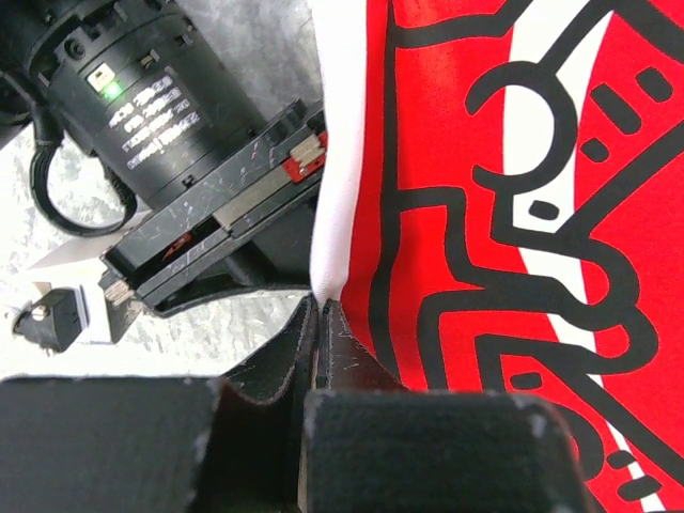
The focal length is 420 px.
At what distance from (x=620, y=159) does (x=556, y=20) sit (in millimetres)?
54

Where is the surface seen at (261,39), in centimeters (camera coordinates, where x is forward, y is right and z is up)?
(20.7, -3.9, 11.0)

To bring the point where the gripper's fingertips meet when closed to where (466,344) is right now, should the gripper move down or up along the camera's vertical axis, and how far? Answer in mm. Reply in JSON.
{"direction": "down", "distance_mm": 19}

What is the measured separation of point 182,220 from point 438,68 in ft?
0.354

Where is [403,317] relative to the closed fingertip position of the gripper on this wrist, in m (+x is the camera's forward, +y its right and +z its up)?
(0.034, 0.033, -0.008)

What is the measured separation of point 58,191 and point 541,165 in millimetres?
273

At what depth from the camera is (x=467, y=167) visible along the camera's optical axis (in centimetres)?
16.3

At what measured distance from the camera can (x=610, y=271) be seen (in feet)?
0.532

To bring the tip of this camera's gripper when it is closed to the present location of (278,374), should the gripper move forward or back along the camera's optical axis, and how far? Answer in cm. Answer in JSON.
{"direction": "back", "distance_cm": 6.8}

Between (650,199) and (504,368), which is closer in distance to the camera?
(650,199)

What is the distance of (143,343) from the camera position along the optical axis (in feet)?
0.837

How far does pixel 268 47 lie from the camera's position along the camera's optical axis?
0.676ft

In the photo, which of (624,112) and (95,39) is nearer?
(95,39)

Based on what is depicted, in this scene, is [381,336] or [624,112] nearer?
[624,112]

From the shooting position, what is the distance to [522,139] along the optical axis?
156 mm

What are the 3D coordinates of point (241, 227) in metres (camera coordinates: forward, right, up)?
(0.142, -0.034, 0.011)

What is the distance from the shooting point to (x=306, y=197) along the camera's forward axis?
0.468 ft

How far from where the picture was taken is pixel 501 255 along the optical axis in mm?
170

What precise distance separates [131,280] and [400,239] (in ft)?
0.340

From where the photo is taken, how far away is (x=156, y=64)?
130 millimetres

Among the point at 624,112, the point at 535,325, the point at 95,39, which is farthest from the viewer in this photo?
the point at 535,325

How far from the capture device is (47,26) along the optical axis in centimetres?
12.0

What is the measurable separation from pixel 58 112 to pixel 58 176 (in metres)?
0.137

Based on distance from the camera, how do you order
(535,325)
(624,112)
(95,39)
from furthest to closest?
1. (535,325)
2. (624,112)
3. (95,39)

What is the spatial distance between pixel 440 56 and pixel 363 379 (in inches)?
5.04

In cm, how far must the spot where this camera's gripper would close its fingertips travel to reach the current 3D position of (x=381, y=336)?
4.4

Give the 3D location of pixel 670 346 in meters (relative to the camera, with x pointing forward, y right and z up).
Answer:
(0.161, 0.128, -0.034)
